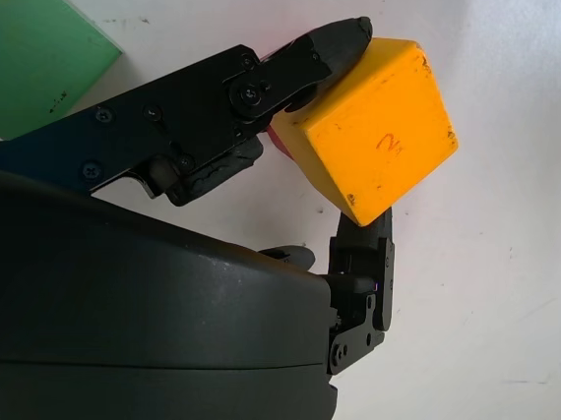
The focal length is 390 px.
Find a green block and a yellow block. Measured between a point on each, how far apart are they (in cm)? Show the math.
Green block: pixel (41, 55), depth ≈ 12.1 cm
Yellow block: pixel (365, 142), depth ≈ 13.0 cm
Gap in the image plane ≈ 10.7 cm
Depth gap = 13.0 - 12.1 = 0.9 cm
Total distance = √(gap in the image plane² + depth gap²) = √(10.7² + 0.9²) = 10.7 cm
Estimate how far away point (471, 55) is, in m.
0.253
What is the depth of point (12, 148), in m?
0.065
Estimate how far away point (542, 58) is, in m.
0.280
